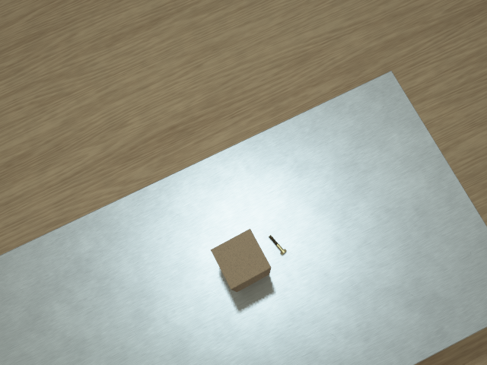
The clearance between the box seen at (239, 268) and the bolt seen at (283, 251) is 3.7 cm.
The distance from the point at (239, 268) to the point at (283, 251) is 22.9 cm.
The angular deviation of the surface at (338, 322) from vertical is 90°.
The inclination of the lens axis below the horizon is 76°.
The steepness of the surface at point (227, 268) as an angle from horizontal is 0°.
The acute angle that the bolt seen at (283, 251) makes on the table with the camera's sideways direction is 50°.
